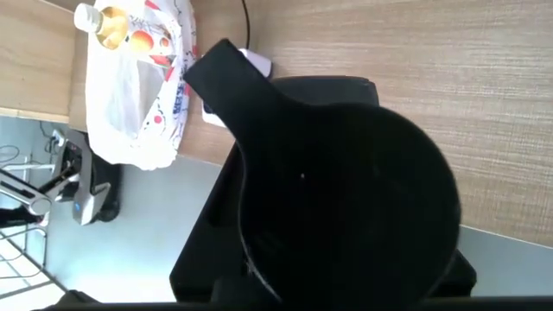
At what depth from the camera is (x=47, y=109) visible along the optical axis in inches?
31.19

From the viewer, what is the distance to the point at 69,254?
2349mm

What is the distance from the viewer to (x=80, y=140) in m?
1.900

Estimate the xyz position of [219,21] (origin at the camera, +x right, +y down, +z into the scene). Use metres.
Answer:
(-0.108, -0.253, 0.532)

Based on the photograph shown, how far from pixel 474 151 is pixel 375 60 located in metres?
0.159

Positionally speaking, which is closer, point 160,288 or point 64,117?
point 64,117

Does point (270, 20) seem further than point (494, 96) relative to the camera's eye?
Yes

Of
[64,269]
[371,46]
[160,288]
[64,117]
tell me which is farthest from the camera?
[64,269]

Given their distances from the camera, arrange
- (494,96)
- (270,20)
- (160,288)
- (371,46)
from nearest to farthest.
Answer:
1. (494,96)
2. (371,46)
3. (270,20)
4. (160,288)

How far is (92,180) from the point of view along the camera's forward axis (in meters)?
1.805

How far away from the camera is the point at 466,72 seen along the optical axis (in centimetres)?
31.0

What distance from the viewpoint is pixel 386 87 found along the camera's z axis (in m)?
0.355

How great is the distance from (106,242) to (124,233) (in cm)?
24.9

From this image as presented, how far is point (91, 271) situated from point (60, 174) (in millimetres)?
798

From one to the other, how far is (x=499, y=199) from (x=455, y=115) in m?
0.098

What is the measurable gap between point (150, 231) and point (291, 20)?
172.5cm

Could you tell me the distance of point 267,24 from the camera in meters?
0.465

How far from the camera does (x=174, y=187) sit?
1.702 m

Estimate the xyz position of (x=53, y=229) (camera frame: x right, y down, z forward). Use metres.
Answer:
(-2.064, 0.695, 2.575)

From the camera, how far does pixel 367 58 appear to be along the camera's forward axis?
37.0 centimetres

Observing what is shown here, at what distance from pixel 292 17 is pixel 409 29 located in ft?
0.584

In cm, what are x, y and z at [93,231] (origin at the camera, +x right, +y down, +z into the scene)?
(-141.7, 59.6, 216.7)

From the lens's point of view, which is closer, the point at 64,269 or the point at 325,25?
the point at 325,25
